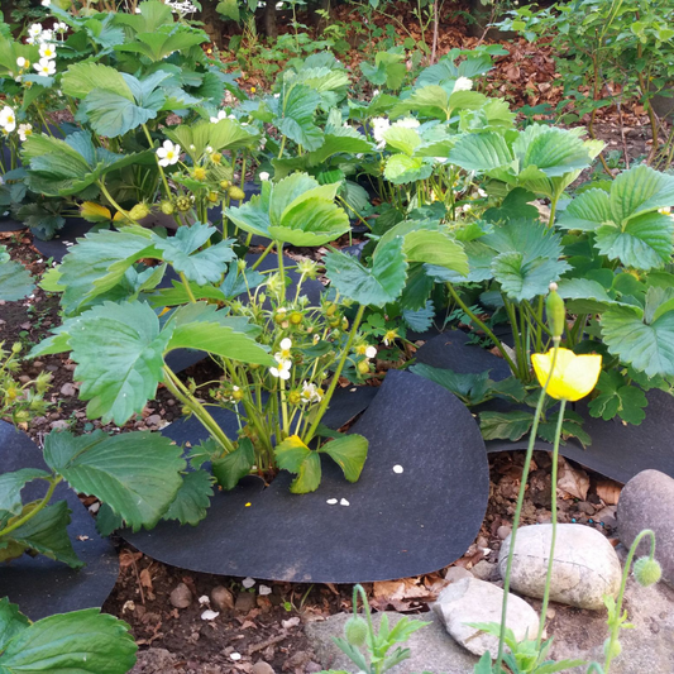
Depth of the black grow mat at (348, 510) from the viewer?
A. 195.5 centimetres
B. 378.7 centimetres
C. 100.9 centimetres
C

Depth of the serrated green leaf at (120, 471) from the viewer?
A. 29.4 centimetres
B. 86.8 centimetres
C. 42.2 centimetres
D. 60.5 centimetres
B

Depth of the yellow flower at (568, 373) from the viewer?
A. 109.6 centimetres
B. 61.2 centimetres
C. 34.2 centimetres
B

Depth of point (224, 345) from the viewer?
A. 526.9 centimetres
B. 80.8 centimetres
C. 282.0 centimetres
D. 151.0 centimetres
B

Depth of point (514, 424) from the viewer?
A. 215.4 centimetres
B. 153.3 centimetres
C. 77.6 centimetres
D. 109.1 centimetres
D

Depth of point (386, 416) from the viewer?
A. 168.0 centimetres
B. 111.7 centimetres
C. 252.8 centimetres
B

